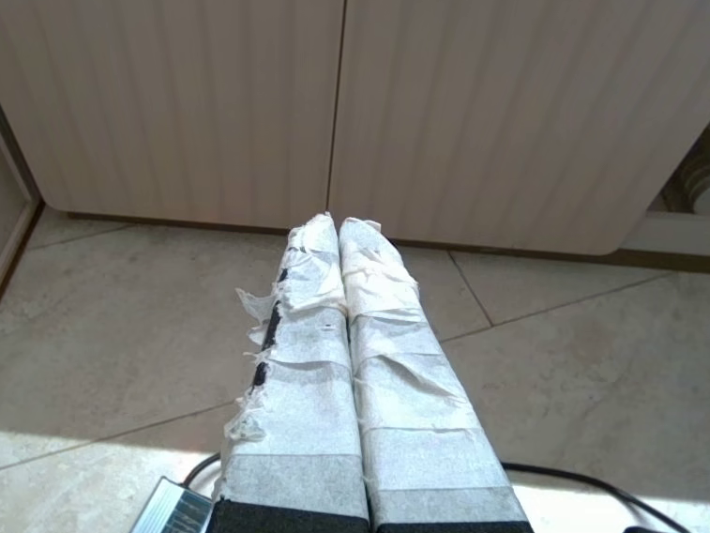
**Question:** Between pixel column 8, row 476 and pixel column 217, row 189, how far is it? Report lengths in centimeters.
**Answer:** Looks like 45.7 centimeters.

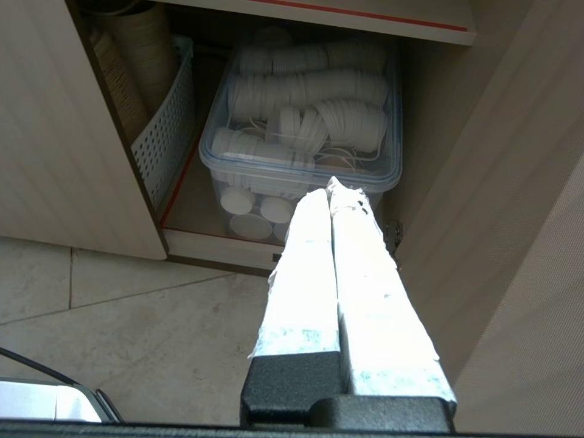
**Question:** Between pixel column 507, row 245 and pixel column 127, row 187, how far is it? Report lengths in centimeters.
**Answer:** Looks like 49.8 centimeters.

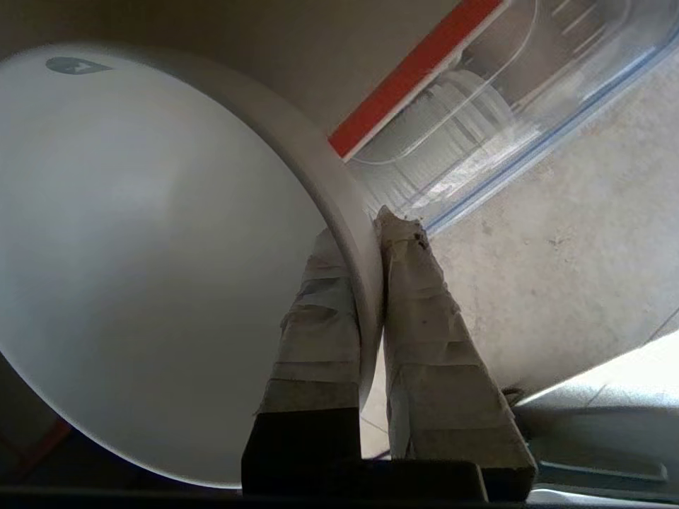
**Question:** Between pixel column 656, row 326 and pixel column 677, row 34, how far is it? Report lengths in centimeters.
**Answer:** Looks like 49.1 centimeters.

